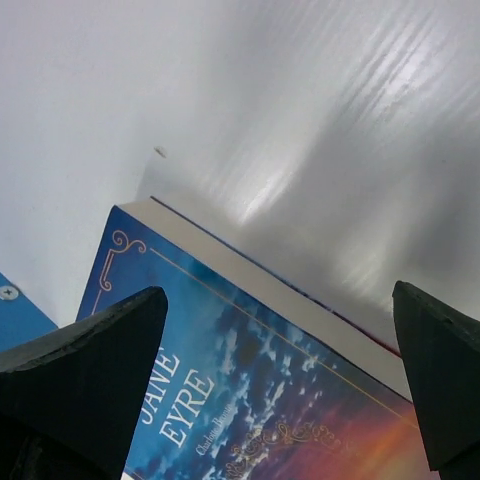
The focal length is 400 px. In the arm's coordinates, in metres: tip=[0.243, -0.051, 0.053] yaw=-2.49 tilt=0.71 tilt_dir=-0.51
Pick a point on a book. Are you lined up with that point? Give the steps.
Book: pixel (268, 389)
Where the gripper would land if it went straight down: (303, 269)
Offset right in the picture: about -0.008 m
Offset up in the picture: about -0.045 m
Picture right, in the arm's axes = (cos(yaw), sin(yaw)) = (cos(-2.49), sin(-2.49)) = (-0.795, -0.606)
Picture up, in the arm's axes = (-sin(yaw), cos(yaw)) = (0.606, -0.795)
Move = offset right * picture right + offset up * picture up = -0.008 * (-0.795, -0.606) + (-0.045) * (0.606, -0.795) = (-0.021, 0.041) m
Goal = tip + move = (0.243, -0.051) + (-0.021, 0.041) = (0.222, -0.010) m
Distance to move = sqrt((-0.021)^2 + 0.041^2) = 0.046 m
Lined up (within 0.02 m)? 0.046 >= 0.02, so no
